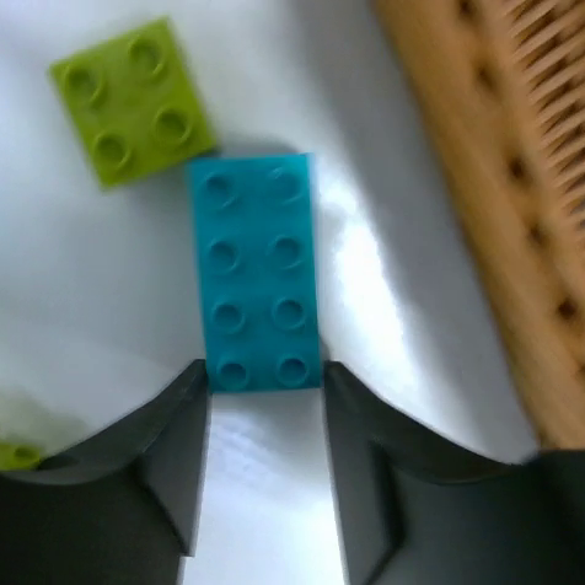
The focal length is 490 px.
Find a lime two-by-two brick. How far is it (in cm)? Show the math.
Position in the image: (132, 101)
Opposite edges: (106, 41), (160, 169)
Apparent size = sqrt((160 - 106)^2 + (169 - 41)^2) = 139 px
Physical size: about 3.1 cm
Depth = focal length * physical size / apparent size = 490 * 3.1 / 139 = 10.9 cm
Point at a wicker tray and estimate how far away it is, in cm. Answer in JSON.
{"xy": [511, 183], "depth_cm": 12.3}
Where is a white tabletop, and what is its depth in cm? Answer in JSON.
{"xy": [57, 282], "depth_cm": 14.3}
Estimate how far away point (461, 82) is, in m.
0.12
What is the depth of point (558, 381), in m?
0.14
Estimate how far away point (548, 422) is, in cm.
14.8
